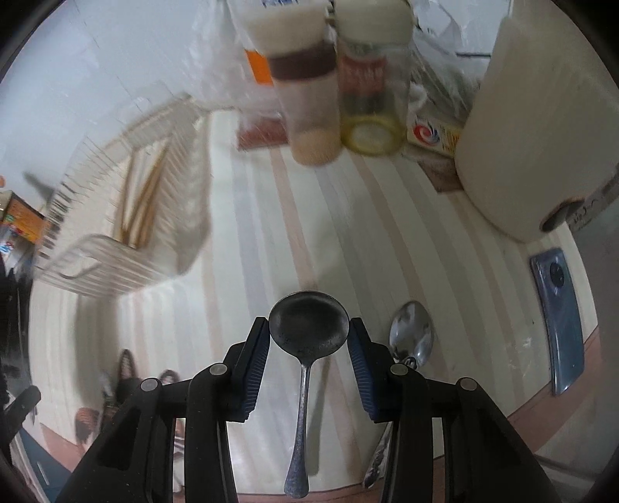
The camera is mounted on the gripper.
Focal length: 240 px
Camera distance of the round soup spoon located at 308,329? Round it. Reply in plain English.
It's roughly 0.10 metres from the lens.
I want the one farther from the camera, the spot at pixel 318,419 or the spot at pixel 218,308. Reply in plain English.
The more distant is the spot at pixel 218,308.
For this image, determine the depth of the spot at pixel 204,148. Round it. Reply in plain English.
About 0.27 metres.
